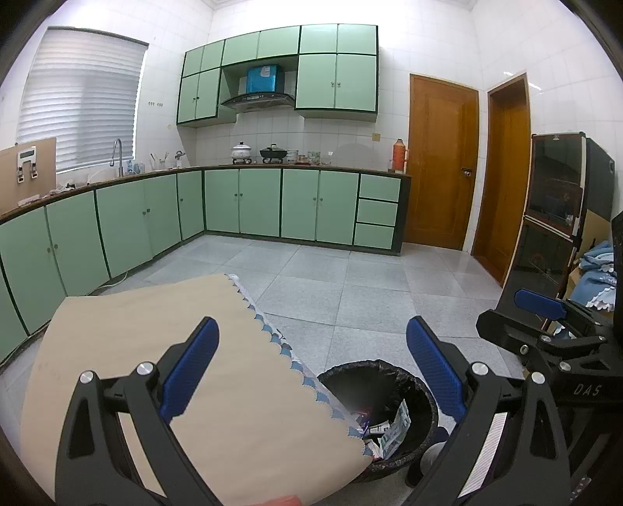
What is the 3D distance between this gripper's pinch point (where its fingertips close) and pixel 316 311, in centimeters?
126.6

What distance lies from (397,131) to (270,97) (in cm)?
143.1

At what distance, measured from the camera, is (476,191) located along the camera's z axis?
7.681 ft

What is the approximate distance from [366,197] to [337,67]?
136.1 cm

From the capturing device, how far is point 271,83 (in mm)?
2101

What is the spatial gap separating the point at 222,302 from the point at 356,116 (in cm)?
236.8

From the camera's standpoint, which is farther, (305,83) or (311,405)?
(305,83)

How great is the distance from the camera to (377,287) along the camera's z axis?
1658 mm

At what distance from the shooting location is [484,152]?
2.11 m

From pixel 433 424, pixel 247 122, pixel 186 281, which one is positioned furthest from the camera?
pixel 247 122

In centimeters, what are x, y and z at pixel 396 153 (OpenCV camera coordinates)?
(80.3, -99.1, 208.6)

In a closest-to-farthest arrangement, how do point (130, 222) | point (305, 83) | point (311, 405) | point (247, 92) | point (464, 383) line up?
point (464, 383), point (311, 405), point (130, 222), point (305, 83), point (247, 92)

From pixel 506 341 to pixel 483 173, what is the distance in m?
3.01

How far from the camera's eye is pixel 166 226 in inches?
75.04

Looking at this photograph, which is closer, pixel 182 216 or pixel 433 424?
pixel 433 424

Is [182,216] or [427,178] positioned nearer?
[182,216]

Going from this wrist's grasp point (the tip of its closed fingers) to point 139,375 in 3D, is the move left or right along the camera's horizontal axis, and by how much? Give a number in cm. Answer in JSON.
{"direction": "left", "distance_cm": 6.0}

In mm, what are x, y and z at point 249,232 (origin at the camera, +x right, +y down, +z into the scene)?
(-695, -251, 2477)

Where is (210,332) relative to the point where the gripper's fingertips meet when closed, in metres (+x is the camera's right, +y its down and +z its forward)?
(-0.048, 0.000, -0.032)

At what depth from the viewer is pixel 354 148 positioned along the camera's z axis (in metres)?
2.50

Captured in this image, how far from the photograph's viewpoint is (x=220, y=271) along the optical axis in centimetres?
175.2

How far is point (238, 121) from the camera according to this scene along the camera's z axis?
259.0 cm

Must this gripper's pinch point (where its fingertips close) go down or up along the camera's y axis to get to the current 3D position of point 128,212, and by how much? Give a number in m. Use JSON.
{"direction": "up", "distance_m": 0.371}

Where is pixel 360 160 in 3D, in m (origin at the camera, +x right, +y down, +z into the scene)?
(0.524, -1.078, 2.530)

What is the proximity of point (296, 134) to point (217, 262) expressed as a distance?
1715 millimetres

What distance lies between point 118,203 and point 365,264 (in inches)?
82.18

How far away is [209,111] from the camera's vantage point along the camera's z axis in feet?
7.15
